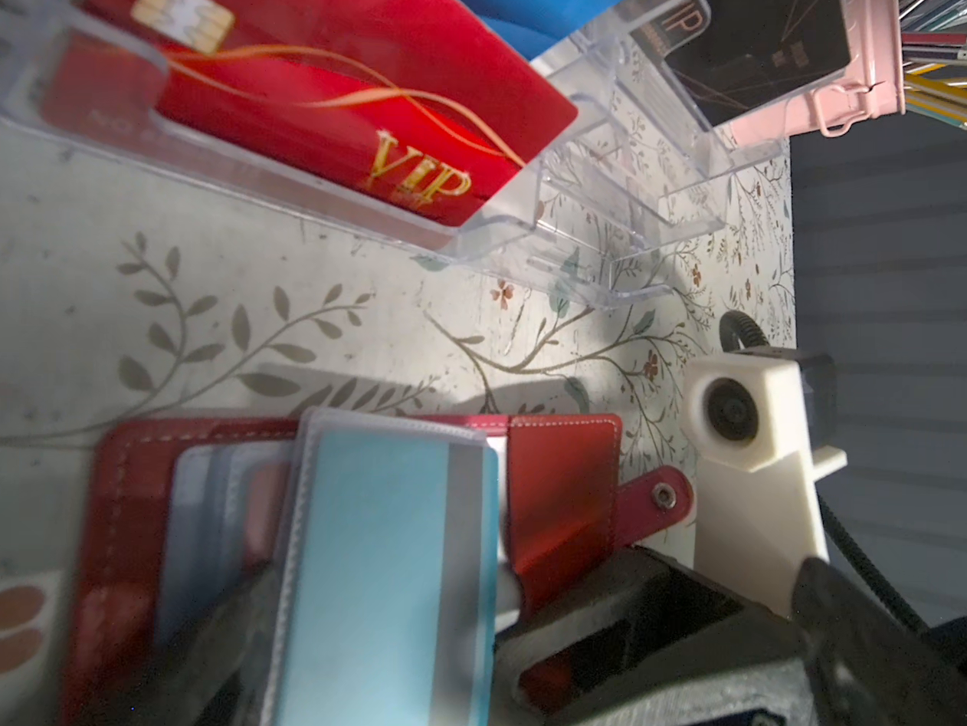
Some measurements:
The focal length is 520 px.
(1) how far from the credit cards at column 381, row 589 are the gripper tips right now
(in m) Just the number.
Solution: 0.035
